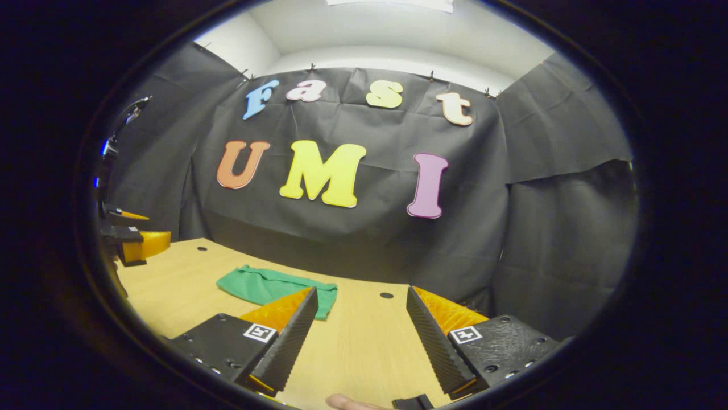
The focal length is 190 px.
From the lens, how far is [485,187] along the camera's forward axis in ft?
2.403

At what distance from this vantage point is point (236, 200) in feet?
2.388

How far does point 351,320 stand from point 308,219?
19.19 inches

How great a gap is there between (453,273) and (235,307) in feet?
2.796

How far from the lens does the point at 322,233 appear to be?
743 millimetres

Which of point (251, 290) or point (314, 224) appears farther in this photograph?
point (314, 224)

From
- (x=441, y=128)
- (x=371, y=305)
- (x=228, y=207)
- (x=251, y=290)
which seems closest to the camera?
(x=251, y=290)

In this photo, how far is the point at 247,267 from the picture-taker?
23.75 inches

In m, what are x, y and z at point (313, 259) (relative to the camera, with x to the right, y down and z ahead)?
(-0.232, 0.253, 0.758)

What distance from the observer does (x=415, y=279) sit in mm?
771

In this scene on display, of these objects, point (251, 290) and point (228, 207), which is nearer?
point (251, 290)

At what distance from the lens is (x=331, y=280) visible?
0.719 meters

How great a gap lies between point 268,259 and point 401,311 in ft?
2.094

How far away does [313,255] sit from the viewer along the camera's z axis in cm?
75.4

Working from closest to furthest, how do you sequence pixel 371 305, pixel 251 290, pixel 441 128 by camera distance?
pixel 251 290 → pixel 371 305 → pixel 441 128

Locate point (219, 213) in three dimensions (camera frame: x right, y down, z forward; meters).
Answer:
(-0.753, 0.024, 0.709)

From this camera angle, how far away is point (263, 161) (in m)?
0.774

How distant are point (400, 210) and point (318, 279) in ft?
1.572

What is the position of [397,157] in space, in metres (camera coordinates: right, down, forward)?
(0.145, -0.268, 0.785)

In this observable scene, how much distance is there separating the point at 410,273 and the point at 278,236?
0.631 metres

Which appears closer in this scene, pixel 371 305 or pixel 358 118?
pixel 371 305

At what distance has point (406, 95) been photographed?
850 mm

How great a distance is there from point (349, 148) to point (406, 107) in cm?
44.3
